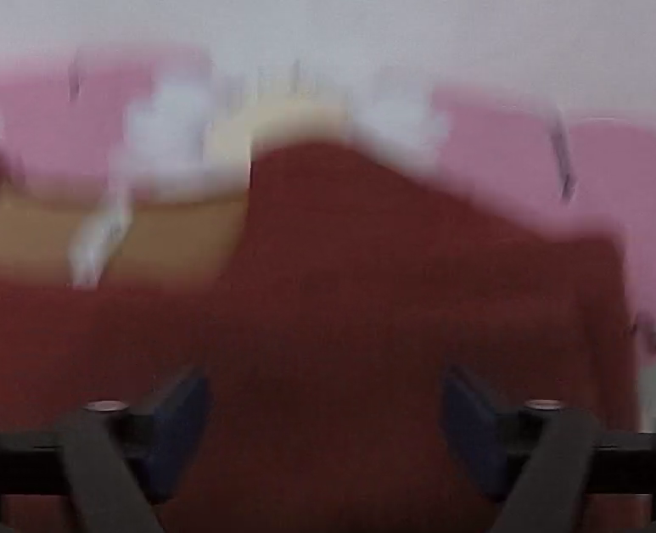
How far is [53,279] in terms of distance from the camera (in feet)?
0.755

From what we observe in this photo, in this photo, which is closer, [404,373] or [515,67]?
[404,373]

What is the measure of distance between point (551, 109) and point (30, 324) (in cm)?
31.3

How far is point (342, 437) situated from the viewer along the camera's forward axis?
0.167 metres

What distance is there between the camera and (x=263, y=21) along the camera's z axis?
35.8 cm

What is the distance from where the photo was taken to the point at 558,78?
0.356 meters

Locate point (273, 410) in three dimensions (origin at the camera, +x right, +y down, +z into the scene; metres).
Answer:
(-0.015, 0.041, 0.177)

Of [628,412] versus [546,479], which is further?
[628,412]

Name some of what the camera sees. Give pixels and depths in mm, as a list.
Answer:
- sweater [356,266]: 219 mm

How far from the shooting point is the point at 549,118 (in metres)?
0.349

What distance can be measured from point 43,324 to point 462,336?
14.5 cm

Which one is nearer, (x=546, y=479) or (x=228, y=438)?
(x=546, y=479)

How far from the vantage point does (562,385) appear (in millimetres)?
168

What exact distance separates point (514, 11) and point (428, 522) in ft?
0.968

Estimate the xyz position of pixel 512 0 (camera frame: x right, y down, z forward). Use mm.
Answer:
(106, -152, 331)

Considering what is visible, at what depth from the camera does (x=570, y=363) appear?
173mm

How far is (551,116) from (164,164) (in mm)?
224

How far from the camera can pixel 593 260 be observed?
0.694ft
